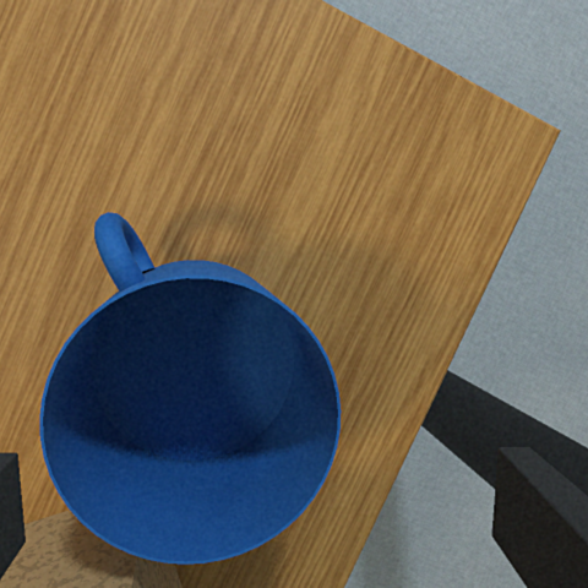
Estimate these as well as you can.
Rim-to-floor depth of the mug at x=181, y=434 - 8.3cm
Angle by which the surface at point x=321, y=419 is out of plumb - 0 degrees
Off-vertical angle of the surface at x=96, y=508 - 0 degrees
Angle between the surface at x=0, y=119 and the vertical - 90 degrees
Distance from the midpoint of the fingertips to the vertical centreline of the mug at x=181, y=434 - 1.5cm
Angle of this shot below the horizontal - 78 degrees
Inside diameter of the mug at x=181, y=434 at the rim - 9.6cm
